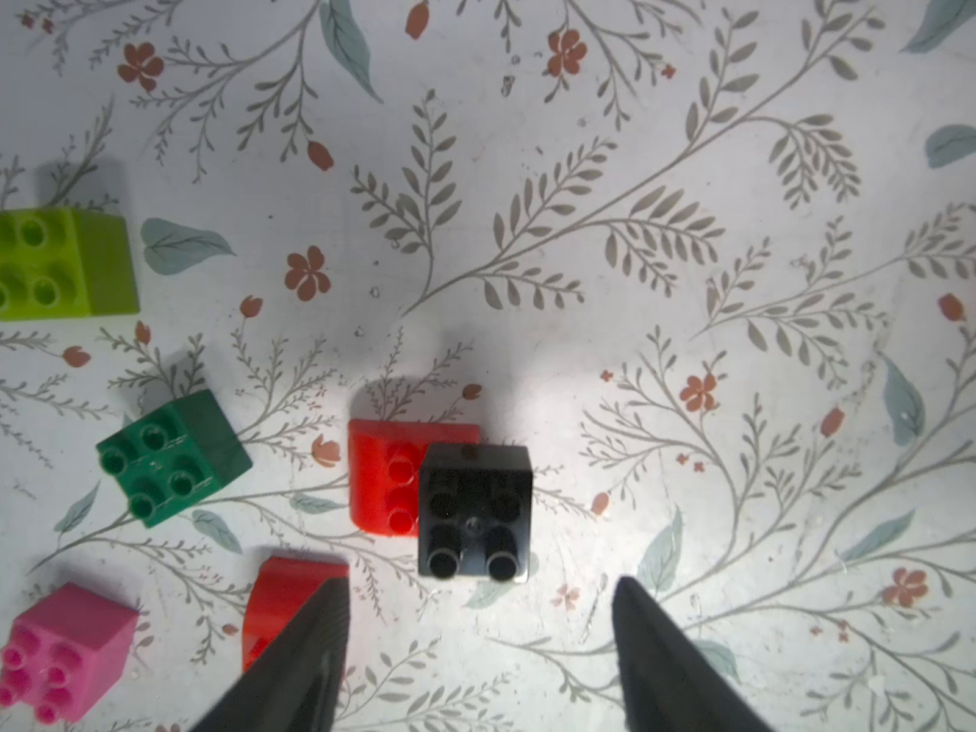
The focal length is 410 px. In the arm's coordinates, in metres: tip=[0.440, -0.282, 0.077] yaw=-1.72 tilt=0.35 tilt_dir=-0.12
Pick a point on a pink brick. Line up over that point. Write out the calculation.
Pink brick: at (66, 651)
Where the gripper would land: (476, 548)
Offset right in the image ≈ -0.149 m
Offset up in the image ≈ -0.051 m
Image right, in the arm's axes = (cos(yaw), sin(yaw)) = (cos(-1.72), sin(-1.72)) = (-0.149, -0.989)
Image up, in the arm's axes = (-sin(yaw), cos(yaw)) = (0.989, -0.149)
Move = offset right * image right + offset up * image up = -0.149 * (-0.149, -0.989) + (-0.051) * (0.989, -0.149) = (-0.028, 0.155) m
Goal = tip + move = (0.440, -0.282) + (-0.028, 0.155) = (0.412, -0.127) m
Distance to move = sqrt((-0.028)^2 + 0.155^2) = 0.158 m
Lined up before moving (within 0.02 m)? 0.158 >= 0.02, so no
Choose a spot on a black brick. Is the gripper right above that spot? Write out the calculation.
Black brick: at (474, 507)
Where the gripper would land: (476, 548)
Offset right in the image ≈ -0.001 m
Offset up in the image ≈ 0.011 m
Image right, in the arm's axes = (cos(yaw), sin(yaw)) = (cos(-1.72), sin(-1.72)) = (-0.149, -0.989)
Image up, in the arm's axes = (-sin(yaw), cos(yaw)) = (0.989, -0.149)
Move = offset right * image right + offset up * image up = -0.001 * (-0.149, -0.989) + 0.011 * (0.989, -0.149) = (0.011, -0.001) m
Goal = tip + move = (0.440, -0.282) + (0.011, -0.001) = (0.451, -0.283) m
Distance to move = sqrt(0.011^2 + (-0.001)^2) = 0.011 m
Lined up (within 0.02 m)? 0.011 < 0.02, so yes
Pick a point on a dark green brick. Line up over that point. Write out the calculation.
Dark green brick: at (169, 455)
Where the gripper would land: (476, 548)
Offset right in the image ≈ -0.101 m
Offset up in the image ≈ 0.018 m
Image right, in the arm's axes = (cos(yaw), sin(yaw)) = (cos(-1.72), sin(-1.72)) = (-0.149, -0.989)
Image up, in the arm's axes = (-sin(yaw), cos(yaw)) = (0.989, -0.149)
Move = offset right * image right + offset up * image up = -0.101 * (-0.149, -0.989) + 0.018 * (0.989, -0.149) = (0.033, 0.097) m
Goal = tip + move = (0.440, -0.282) + (0.033, 0.097) = (0.473, -0.185) m
Distance to move = sqrt(0.033^2 + 0.097^2) = 0.102 m
Lined up before moving (within 0.02 m)? 0.102 >= 0.02, so no
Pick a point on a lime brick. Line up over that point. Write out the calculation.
Lime brick: at (53, 263)
Where the gripper would land: (476, 548)
Offset right in the image ≈ -0.131 m
Offset up in the image ≈ 0.076 m
Image right, in the arm's axes = (cos(yaw), sin(yaw)) = (cos(-1.72), sin(-1.72)) = (-0.149, -0.989)
Image up, in the arm's axes = (-sin(yaw), cos(yaw)) = (0.989, -0.149)
Move = offset right * image right + offset up * image up = -0.131 * (-0.149, -0.989) + 0.076 * (0.989, -0.149) = (0.095, 0.118) m
Goal = tip + move = (0.440, -0.282) + (0.095, 0.118) = (0.535, -0.164) m
Distance to move = sqrt(0.095^2 + 0.118^2) = 0.151 m
Lined up before moving (within 0.02 m)? 0.151 >= 0.02, so no
